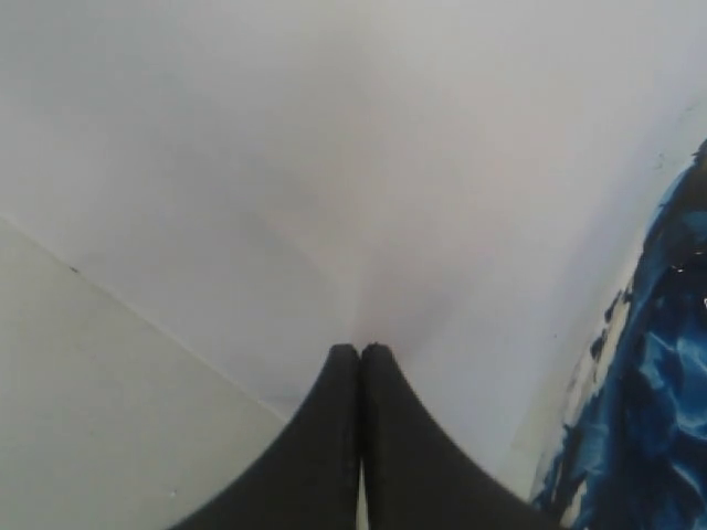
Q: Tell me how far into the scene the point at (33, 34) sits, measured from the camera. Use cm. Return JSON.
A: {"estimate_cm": 12}
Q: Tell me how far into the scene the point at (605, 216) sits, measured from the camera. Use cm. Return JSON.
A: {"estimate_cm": 17}
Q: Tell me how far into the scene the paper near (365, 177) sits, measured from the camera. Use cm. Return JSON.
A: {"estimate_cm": 14}
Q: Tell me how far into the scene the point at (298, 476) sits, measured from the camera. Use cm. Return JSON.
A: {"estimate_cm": 7}
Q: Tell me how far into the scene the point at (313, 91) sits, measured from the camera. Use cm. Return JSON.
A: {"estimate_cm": 14}
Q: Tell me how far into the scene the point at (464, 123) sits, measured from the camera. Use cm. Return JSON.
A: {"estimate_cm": 16}
